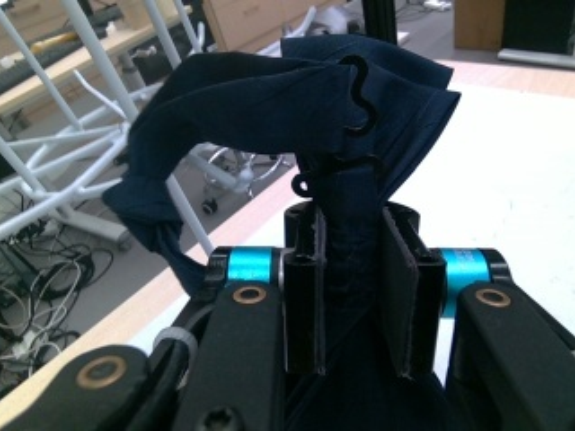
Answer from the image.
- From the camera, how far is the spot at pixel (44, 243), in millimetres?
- 1671 millimetres
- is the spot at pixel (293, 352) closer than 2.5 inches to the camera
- no
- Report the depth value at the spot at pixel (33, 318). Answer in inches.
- 52.9 inches
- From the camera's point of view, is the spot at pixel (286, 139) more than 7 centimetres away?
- yes
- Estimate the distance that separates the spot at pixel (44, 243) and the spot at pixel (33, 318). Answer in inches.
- 16.9 inches
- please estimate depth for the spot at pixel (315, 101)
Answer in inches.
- 3.5 inches
